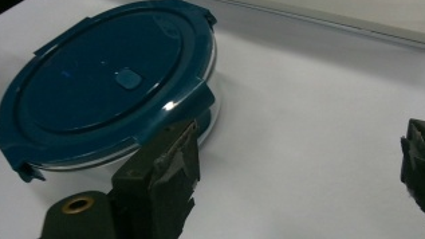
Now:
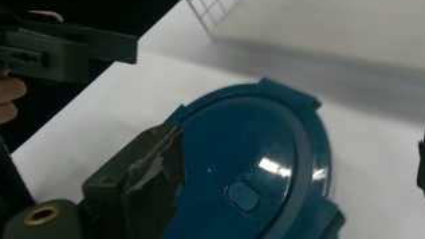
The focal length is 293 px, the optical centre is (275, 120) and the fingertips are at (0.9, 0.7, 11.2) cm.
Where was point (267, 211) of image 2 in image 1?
[146, 88]
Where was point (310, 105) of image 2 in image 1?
[203, 15]
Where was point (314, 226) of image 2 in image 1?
[183, 96]
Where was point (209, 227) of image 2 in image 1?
[92, 103]
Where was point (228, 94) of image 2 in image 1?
[134, 8]
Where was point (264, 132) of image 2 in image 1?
[159, 34]
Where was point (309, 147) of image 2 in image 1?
[194, 44]
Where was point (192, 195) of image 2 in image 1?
[82, 80]
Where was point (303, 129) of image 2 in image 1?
[192, 32]
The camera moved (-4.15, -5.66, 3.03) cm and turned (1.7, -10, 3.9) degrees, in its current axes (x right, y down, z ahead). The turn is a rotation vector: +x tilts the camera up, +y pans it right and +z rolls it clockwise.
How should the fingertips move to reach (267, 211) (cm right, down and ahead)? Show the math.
Same point in image 1: (146, 88)
Lens distortion: small
Corrected for the turn = (146, 88) rotated by (-1.7, 10, -3.9) degrees = (202, 105)
Disparity in y = 105 - 211 = -106 px
Pixels from centre = 105 - 120 = -15 px
Depth = (focal length · move down - pixels from centre · move ahead) / disparity = (293 · (-5.66) - (-15) · 3.03) / (-106) = (-1658.38 - (-45.45)) / (-106) = -1612.93 / (-106) = 15.2 cm
Right of the camera = (x - centre x) · depth / focal length = (267 - 275) · 15.2 / 293 = -0.4 cm
Down from the camera = (y - centre y) · depth / focal length = (211 - 120) · 15.2 / 293 = 4.7 cm
From the fingertips = (right, down, depth) - fingertips = (-0.4, 4.7, 15.2) - (0.9, 0.7, 11.2) = (-1.3, 4.0, 4.0) cm
Would the fingertips close on that exact spot? no
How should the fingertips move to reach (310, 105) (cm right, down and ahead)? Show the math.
Same point in image 1: (203, 15)
Lens distortion: small
Corrected for the turn = (203, 15) rotated by (-1.7, 10, -3.9) degrees = (250, 31)
Disparity in y = 31 - 105 = -74 px
Pixels from centre = 31 - 120 = -89 px
Depth = (focal length · move down - pixels from centre · move ahead) / disparity = (293 · (-5.66) - (-89) · 3.03) / (-74) = (-1658.38 - (-269.67)) / (-74) = -1388.71 / (-74) = 18.8 cm
Right of the camera = (x - centre x) · depth / focal length = (310 - 275) · 18.8 / 293 = 2.2 cm
Down from the camera = (y - centre y) · depth / focal length = (105 - 120) · 18.8 / 293 = -1.0 cm
From the fingertips = (right, down, depth) - fingertips = (2.2, -1.0, 18.8) - (0.9, 0.7, 11.2) = (1.3, -1.7, 7.6) cm
Would the fingertips close on that exact spot? no
